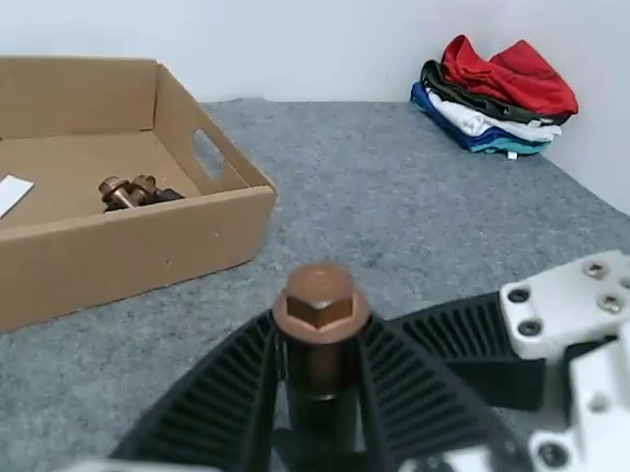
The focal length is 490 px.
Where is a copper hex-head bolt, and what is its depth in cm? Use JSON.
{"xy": [320, 309], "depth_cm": 10.4}
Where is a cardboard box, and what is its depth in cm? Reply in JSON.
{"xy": [83, 121], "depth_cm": 40.8}
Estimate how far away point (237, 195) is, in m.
0.306
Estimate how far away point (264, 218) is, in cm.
33.6
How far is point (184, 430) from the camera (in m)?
0.084
